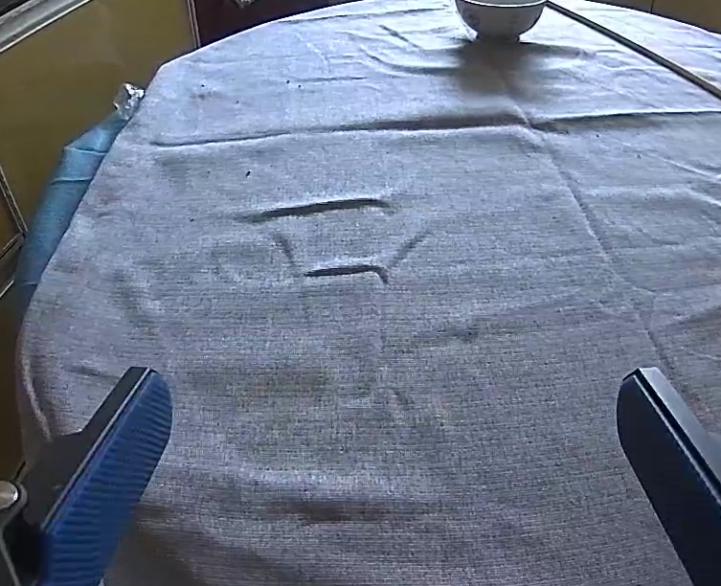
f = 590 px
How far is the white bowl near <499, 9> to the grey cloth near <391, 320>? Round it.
43cm
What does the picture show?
A gripper is held over a table covered with a wrinkled grey cloth, with a bowl and a long thin stick at the far side.
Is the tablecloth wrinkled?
Yes, the tablecloth has several wrinkles and creases.
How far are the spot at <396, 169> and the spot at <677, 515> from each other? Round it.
40cm
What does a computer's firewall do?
Filters network traffic
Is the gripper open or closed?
The gripper is open.
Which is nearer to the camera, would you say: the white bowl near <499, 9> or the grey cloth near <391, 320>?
The grey cloth
